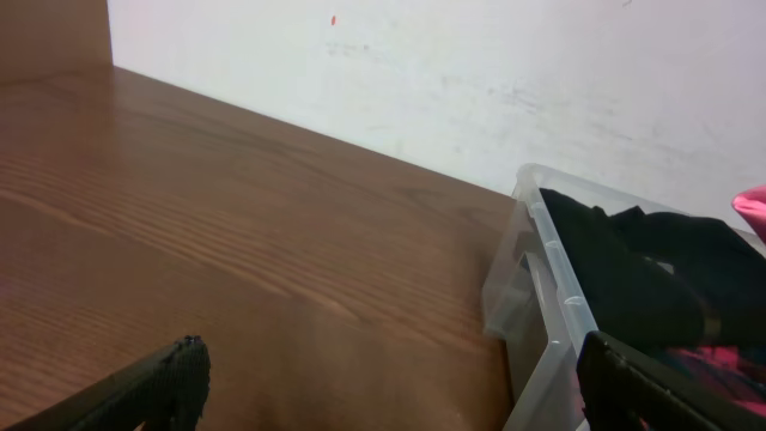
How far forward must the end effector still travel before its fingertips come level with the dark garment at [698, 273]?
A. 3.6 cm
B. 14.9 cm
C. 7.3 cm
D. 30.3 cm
B.
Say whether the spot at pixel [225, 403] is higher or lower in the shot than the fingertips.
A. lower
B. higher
A.
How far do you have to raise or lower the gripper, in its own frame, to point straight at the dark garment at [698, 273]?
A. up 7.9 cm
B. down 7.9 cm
B.
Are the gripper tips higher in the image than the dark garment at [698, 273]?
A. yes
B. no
B.
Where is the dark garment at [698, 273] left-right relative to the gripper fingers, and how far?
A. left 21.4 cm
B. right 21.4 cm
B.
